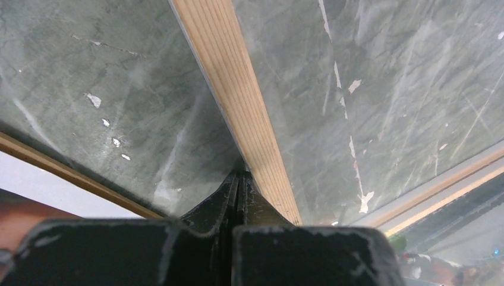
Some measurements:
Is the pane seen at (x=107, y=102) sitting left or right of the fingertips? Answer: left
